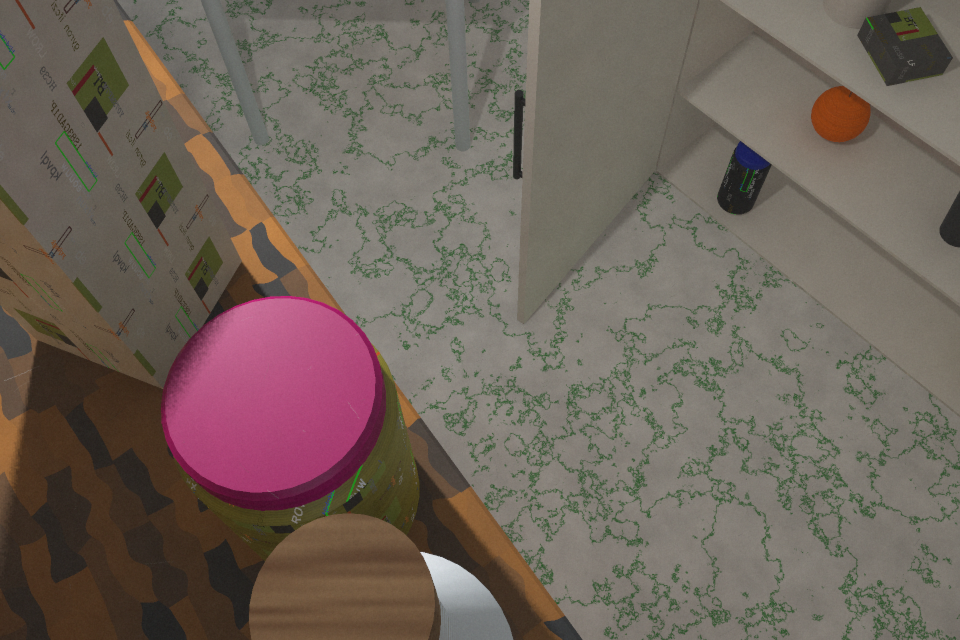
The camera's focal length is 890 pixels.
Measured from the camera, the jar located at (288, 421) is 27.8 centimetres away.
Of the spot at pixel (334, 497) and the spot at pixel (191, 219), the more distant from the viewpoint is the spot at pixel (191, 219).
From the look of it, the spot at pixel (309, 616) is 14.3 centimetres from the camera.
The image puts the spot at pixel (89, 554) at a depth of 37.9 centimetres.
The spot at pixel (41, 297) lies at roughly 35.8 centimetres from the camera.
The image puts the spot at pixel (198, 532) at a depth of 38.3 centimetres.
The estimated depth of the spot at pixel (165, 353) from the camera is 40.3 centimetres.
The 3D distance between the spot at pixel (309, 616) and the jar located at (288, 421) comes to 14.0 centimetres.
